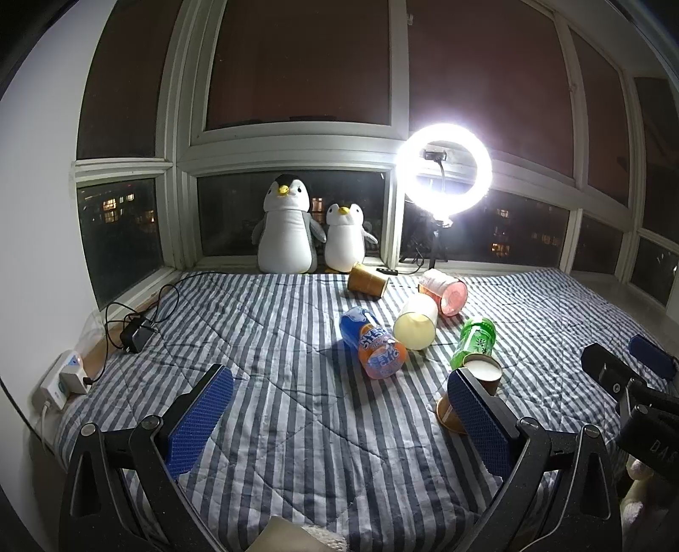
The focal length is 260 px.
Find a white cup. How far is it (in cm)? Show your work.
Pixel: (416, 322)
Edges: (399, 312), (435, 331)
Size in the image = √((435 − 399)² + (331 − 312)²) = 41 px
True size ≈ 7.0 cm
Depth = focal length × true size / size in the image = 260 × 7.0 / 41 = 44.4 cm
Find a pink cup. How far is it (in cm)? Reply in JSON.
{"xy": [446, 290], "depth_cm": 52.3}
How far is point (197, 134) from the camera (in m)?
0.646
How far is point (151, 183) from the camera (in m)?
0.628
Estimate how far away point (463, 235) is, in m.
0.882
